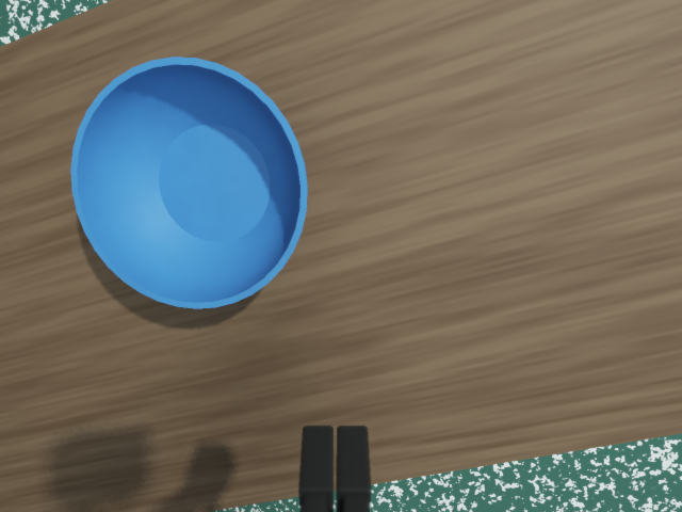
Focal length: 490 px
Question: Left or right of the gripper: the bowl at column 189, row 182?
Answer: Left

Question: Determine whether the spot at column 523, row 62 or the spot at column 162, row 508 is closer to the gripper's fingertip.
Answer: The spot at column 523, row 62

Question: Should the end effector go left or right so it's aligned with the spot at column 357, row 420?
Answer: Right

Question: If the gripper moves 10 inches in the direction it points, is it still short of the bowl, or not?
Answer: No

